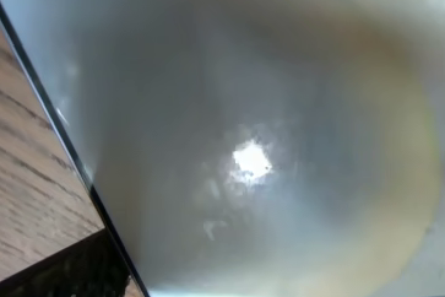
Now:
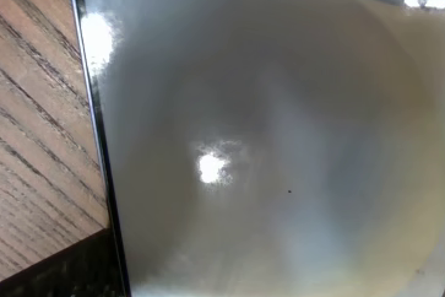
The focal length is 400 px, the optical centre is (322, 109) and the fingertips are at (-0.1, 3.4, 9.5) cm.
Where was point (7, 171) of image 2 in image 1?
[22, 183]
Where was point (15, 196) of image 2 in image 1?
[36, 207]
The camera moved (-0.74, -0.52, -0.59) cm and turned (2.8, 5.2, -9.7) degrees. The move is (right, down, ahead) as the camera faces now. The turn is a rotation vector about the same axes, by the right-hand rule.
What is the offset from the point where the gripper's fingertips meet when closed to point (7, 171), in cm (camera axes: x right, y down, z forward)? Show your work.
In image 1: (22, 183)
Lens distortion: small
Corrected for the turn = (22, 183) rotated by (-2.8, -5.2, 9.7) degrees = (-53, 150)
Shift in x = -53 - 7 = -60 px
Pixels from centre = -53 - 322 = -375 px
Depth = (focal length * move right - pixels from centre * move ahead) / shift = (400 * (-0.74) - (-375) * (-0.59)) / (-60) = (-296 - 221.25) / (-60) = -517.25 / (-60) = 8.6 cm
Right of the camera = (x - centre x) * depth / focal length = (7 - 322) * 8.6 / 400 = -6.8 cm
Down from the camera = (y - centre y) * depth / focal length = (171 - 109) * 8.6 / 400 = 1.3 cm
Offset = (right, down, depth) - fingertips = (-6.8, 1.3, 8.6) - (-0.1, 3.4, 9.5) = (-6.7, -2.1, -0.9) cm
Would closing now pinch that exact spot? no
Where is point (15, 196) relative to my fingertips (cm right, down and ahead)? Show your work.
In image 1: (36, 207)
Lens distortion: small
Corrected for the turn = (36, 207) rotated by (-2.8, -5.2, 9.7) degrees = (-42, 179)
Shift in x = -42 - 15 = -57 px
Pixels from centre = -42 - 322 = -364 px
Depth = (focal length * move right - pixels from centre * move ahead) / shift = (400 * (-0.74) - (-364) * (-0.59)) / (-57) = (-296 - 214.76) / (-57) = -510.76 / (-57) = 9.0 cm
Right of the camera = (x - centre x) * depth / focal length = (15 - 322) * 9.0 / 400 = -6.9 cm
Down from the camera = (y - centre y) * depth / focal length = (196 - 109) * 9.0 / 400 = 2.0 cm
Offset = (right, down, depth) - fingertips = (-6.9, 2.0, 9.0) - (-0.1, 3.4, 9.5) = (-6.8, -1.4, -0.5) cm
Would closing now pinch that exact spot? no
